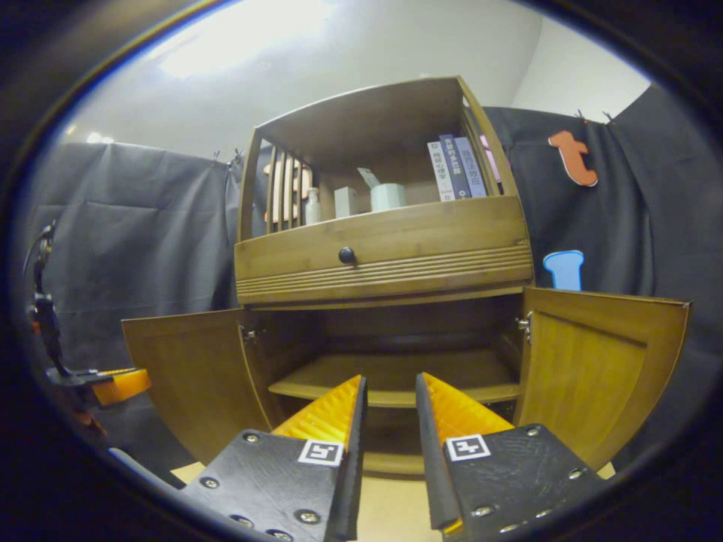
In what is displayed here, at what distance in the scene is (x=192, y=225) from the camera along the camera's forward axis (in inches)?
7.66

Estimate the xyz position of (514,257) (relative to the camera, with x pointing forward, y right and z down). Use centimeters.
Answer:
(7.0, 5.1, -0.6)

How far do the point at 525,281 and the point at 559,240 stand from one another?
0.110m

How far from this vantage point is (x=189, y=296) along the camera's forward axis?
18.6 cm

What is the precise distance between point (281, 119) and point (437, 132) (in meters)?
0.109

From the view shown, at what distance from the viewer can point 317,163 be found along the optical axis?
18.9 cm

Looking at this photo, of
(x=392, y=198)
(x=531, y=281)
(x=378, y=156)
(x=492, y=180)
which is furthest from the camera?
(x=378, y=156)

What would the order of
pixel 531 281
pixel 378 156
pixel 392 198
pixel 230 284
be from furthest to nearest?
1. pixel 230 284
2. pixel 378 156
3. pixel 392 198
4. pixel 531 281

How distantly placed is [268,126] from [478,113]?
5.20 inches

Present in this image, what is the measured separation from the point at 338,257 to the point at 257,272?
4.8 centimetres

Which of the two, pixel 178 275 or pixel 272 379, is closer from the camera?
pixel 272 379

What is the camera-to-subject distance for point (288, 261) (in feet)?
0.347

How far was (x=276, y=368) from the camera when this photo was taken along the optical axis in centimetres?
13.2

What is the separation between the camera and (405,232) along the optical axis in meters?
0.085

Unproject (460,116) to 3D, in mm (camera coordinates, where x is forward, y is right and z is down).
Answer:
(120, 62, -117)

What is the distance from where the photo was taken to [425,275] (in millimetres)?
82

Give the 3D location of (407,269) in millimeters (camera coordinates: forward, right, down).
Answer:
(85, 16, 0)

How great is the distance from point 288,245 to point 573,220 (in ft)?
0.637

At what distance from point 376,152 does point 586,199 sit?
17.8cm

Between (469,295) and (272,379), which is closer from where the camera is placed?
(469,295)

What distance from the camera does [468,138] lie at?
11.6 cm

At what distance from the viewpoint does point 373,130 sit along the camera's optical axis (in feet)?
0.477

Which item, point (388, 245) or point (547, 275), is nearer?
point (388, 245)
